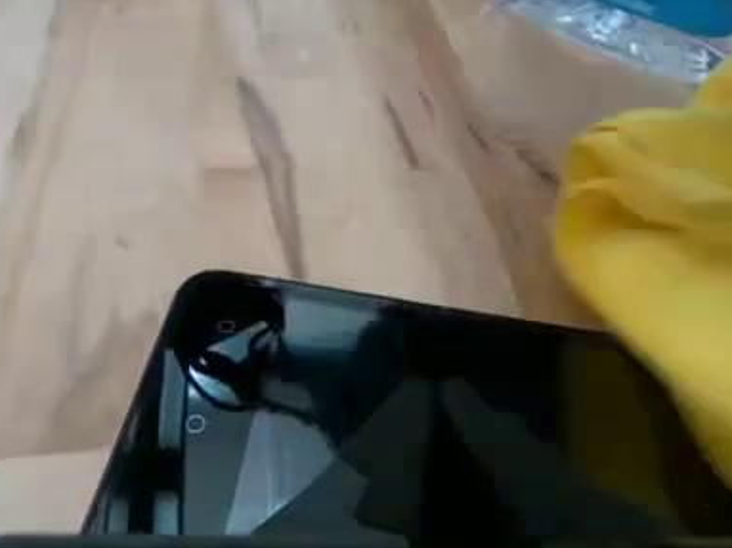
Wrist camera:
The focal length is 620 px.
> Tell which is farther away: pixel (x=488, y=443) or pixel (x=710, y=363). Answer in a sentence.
Comparing pixel (x=710, y=363) and pixel (x=488, y=443), the more distant object is pixel (x=710, y=363).
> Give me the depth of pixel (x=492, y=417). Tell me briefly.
Pixel (x=492, y=417) is at a depth of 8.8cm.
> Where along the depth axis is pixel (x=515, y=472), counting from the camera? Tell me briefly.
The camera depth at pixel (x=515, y=472) is 7.0cm.
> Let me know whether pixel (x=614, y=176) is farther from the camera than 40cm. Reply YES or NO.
NO
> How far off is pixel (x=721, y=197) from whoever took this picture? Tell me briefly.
Along the camera's viewing axis, pixel (x=721, y=197) is 13.8cm out.
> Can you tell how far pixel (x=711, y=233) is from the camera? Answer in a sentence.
Seen from the camera, pixel (x=711, y=233) lies at a depth of 13.9cm.
